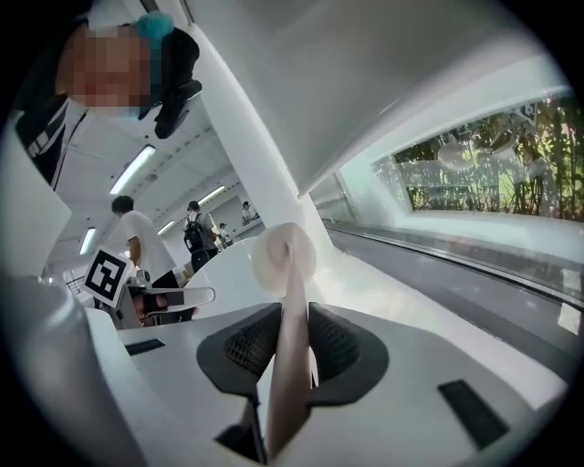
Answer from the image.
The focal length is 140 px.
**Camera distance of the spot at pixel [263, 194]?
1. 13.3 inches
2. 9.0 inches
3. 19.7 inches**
3

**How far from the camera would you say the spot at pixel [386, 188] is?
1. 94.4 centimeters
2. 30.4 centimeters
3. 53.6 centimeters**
3

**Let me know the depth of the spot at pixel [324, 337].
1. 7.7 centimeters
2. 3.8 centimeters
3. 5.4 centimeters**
1

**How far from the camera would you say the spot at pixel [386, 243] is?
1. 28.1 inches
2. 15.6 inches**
2

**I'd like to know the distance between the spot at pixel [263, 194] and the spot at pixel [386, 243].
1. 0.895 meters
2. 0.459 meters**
2

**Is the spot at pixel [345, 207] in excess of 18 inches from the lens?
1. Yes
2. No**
1

